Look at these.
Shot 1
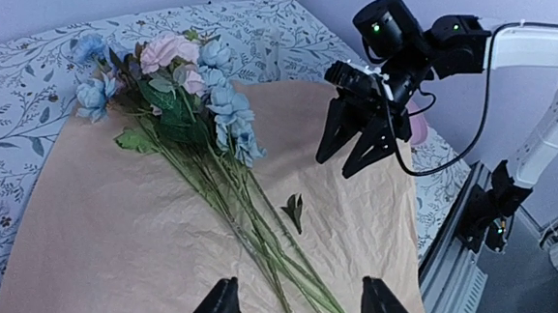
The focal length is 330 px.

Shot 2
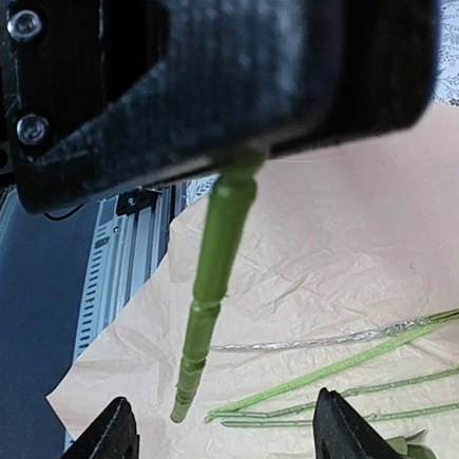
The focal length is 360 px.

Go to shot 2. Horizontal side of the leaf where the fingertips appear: left
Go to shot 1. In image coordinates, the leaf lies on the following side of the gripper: left.
